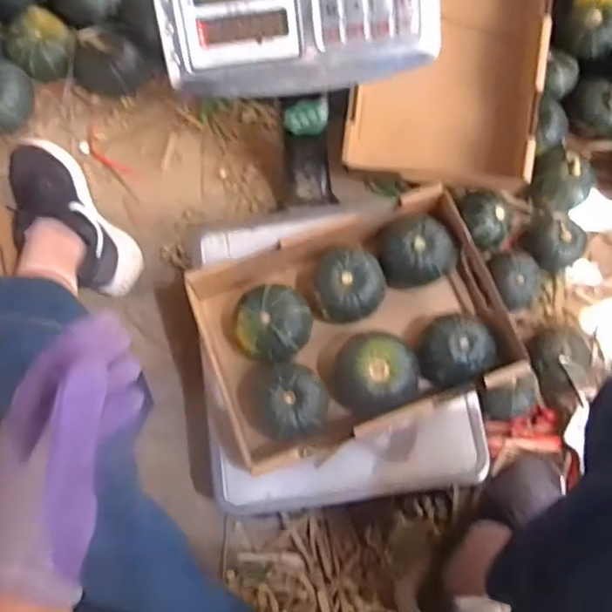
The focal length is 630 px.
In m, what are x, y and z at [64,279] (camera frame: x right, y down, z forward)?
(-0.273, -0.030, 0.717)

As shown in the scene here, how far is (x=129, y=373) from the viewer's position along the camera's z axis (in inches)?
16.64

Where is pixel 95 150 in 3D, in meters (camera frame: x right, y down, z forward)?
(-0.292, -0.216, 0.878)

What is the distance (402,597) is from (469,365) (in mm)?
261

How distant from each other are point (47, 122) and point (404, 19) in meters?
0.563

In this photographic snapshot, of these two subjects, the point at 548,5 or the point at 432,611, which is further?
the point at 548,5

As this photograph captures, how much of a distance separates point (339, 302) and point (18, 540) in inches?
15.92

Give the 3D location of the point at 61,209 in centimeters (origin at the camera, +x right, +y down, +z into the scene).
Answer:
(-29.4, -11.6, 76.2)

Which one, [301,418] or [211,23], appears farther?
[301,418]

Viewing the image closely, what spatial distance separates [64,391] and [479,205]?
0.579 m

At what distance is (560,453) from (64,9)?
34.01 inches

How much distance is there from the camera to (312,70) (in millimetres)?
561

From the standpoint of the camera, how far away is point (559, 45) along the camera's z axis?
2.694 feet

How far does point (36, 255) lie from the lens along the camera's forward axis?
715 millimetres

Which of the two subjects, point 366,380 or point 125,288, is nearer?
point 366,380

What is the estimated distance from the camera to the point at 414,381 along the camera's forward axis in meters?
0.647

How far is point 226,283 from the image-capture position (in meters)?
0.684

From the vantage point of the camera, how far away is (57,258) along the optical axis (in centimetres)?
72.6

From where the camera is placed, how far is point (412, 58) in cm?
56.1

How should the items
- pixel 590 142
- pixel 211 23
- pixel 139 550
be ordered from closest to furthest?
pixel 139 550
pixel 211 23
pixel 590 142

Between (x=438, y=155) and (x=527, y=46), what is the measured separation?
16.7 cm

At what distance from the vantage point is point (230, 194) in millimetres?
856

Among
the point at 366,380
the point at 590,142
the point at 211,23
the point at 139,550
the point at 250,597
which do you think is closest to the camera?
the point at 139,550
